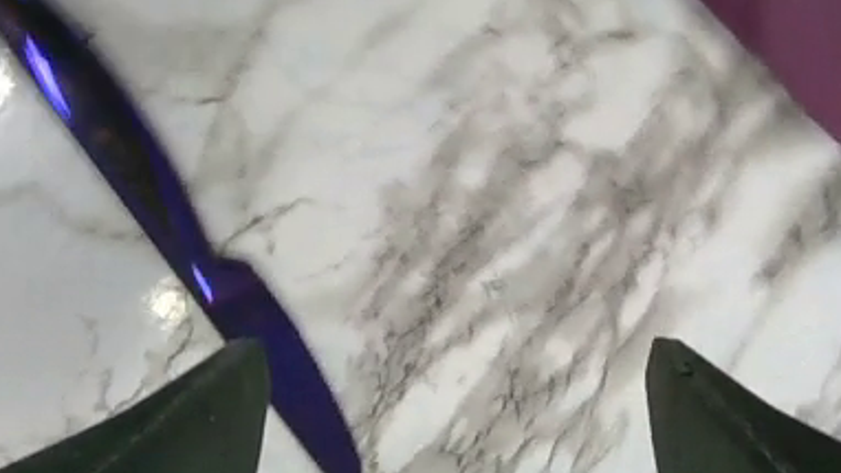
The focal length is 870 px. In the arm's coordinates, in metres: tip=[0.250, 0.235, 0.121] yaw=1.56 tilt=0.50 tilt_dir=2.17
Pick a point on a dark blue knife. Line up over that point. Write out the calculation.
Dark blue knife: at (155, 210)
Going straight down, the gripper lands at: (299, 115)
Offset right in the picture ≈ -0.042 m
Offset up in the picture ≈ -0.017 m
Picture right, in the arm's axes = (cos(yaw), sin(yaw)) = (cos(1.56), sin(1.56)) = (0.011, 1.000)
Picture up, in the arm's axes = (-sin(yaw), cos(yaw)) = (-1.000, 0.011)
Move = offset right · picture right + offset up · picture up = -0.042 · (0.011, 1.000) + (-0.017) · (-1.000, 0.011) = (0.017, -0.042) m
New position = tip + move = (0.250, 0.235) + (0.017, -0.042) = (0.267, 0.193) m
Distance to move = √(0.017² + (-0.042)²) = 0.045 m
Lined up to begin with (within 0.02 m)? 0.045 ≥ 0.02, so no
